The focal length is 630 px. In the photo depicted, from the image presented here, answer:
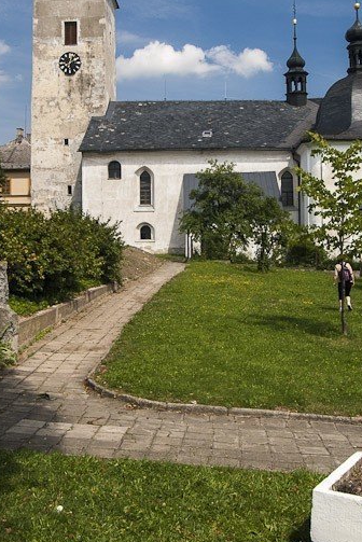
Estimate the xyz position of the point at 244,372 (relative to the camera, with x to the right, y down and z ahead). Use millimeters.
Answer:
(857, 1368, 8715)

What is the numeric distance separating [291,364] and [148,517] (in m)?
5.25

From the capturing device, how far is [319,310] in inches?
597

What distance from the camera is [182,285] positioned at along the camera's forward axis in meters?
19.6

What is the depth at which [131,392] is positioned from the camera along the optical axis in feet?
25.4

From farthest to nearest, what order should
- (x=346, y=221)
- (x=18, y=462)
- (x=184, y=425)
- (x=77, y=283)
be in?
1. (x=77, y=283)
2. (x=346, y=221)
3. (x=184, y=425)
4. (x=18, y=462)

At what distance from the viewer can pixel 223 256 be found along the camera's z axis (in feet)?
100

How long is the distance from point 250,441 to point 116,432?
4.35 ft

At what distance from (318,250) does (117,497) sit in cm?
802

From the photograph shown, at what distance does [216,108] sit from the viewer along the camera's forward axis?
136 ft

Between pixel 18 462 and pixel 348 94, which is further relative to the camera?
pixel 348 94

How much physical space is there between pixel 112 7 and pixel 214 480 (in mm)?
42777

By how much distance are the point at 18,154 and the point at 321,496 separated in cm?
5647

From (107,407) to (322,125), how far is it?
30916 millimetres

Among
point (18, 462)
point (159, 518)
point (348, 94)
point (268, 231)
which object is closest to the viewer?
point (159, 518)

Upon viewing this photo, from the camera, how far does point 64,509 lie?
4.50m

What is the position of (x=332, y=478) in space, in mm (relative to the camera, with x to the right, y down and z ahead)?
(971, 1329, 4165)

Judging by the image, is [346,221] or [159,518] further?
[346,221]

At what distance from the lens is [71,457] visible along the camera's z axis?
217 inches

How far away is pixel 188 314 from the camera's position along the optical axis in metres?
13.8

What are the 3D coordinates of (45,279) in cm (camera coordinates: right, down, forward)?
(-296, 18, 1385)

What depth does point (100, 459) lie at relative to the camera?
5524mm

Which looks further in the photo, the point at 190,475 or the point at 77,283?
the point at 77,283
